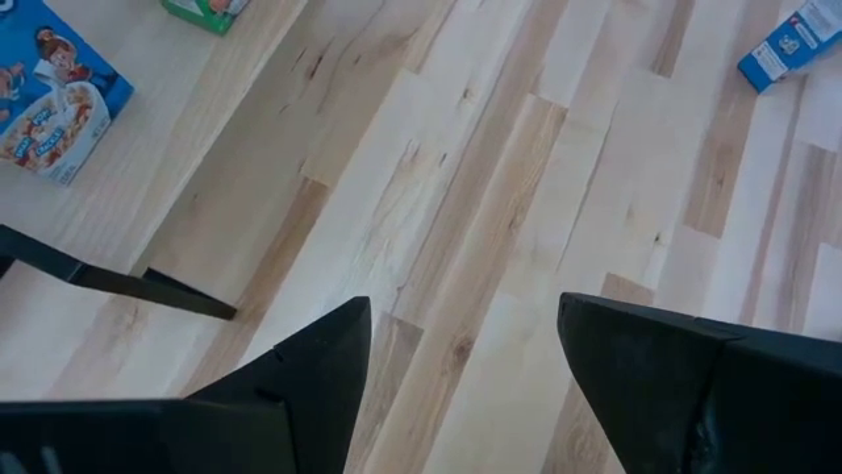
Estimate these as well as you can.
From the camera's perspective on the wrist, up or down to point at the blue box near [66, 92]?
up
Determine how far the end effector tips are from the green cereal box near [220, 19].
about 25.4 centimetres
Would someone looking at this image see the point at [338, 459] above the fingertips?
no
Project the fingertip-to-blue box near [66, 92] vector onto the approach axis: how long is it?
about 13.0 centimetres
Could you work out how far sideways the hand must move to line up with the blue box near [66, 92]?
19.3 centimetres to the left
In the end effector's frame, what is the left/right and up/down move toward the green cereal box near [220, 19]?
13.6 centimetres to the left; 9.5 centimetres up
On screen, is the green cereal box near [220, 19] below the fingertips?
no
